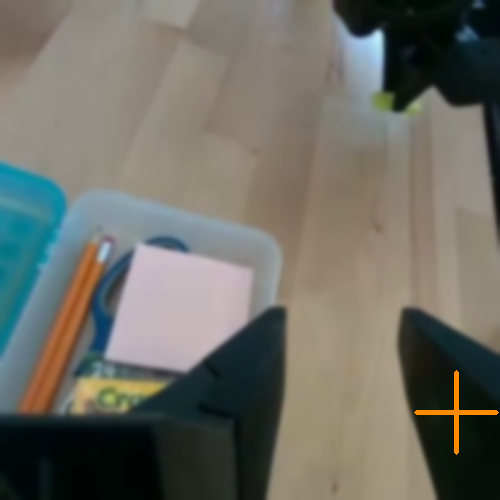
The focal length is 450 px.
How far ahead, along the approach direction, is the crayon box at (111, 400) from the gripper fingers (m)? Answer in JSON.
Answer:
{"result_m": 0.086}
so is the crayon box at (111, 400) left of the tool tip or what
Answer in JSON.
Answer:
{"result": true}
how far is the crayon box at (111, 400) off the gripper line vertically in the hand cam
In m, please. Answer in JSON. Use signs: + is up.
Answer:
{"up_m": -0.088}
